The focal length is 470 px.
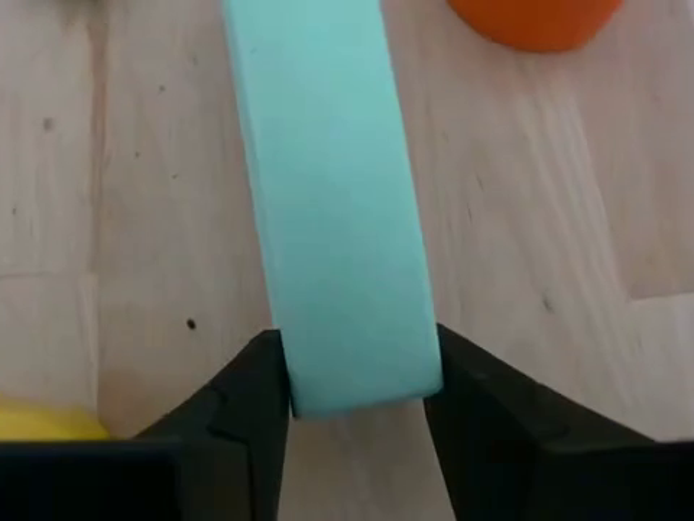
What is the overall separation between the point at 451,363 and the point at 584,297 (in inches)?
2.55

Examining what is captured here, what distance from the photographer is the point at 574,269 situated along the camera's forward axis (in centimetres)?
13.3

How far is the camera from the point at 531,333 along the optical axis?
0.413 feet

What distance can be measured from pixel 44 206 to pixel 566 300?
140mm

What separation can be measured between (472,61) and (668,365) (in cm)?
10.1

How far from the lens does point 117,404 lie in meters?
0.106

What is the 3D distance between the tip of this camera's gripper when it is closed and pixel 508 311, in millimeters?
44

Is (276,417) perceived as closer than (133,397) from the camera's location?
Yes

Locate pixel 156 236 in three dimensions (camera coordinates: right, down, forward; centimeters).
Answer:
(-4.9, -0.6, 11.8)

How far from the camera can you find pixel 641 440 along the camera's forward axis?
0.060 m

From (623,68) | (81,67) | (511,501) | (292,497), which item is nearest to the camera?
(511,501)

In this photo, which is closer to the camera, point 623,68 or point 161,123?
point 161,123

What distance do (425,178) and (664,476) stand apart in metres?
0.101

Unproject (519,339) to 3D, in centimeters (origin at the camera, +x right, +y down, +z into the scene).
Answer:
(4.4, 2.0, 12.5)

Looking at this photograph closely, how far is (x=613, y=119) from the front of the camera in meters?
0.148

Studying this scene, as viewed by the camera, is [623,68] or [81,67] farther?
[623,68]

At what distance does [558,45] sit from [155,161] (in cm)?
12.6

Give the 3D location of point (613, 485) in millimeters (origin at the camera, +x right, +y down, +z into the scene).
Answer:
(26, 22, 48)

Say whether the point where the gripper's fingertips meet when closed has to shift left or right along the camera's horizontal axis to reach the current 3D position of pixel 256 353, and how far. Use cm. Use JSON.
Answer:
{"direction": "left", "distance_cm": 1.8}

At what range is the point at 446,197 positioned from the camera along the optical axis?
0.133 m

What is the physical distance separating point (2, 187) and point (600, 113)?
0.566 ft

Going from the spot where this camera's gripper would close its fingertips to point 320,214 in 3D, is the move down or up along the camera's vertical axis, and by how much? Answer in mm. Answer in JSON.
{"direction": "up", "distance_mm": 27}

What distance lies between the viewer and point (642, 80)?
154mm

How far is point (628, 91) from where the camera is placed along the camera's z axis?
15.2 centimetres

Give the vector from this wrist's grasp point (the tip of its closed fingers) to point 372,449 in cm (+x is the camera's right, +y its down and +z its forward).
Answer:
(0.4, 2.6, 0.3)

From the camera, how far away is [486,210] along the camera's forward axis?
13.4 cm

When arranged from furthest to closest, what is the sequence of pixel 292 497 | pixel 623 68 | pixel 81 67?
pixel 623 68 > pixel 81 67 > pixel 292 497
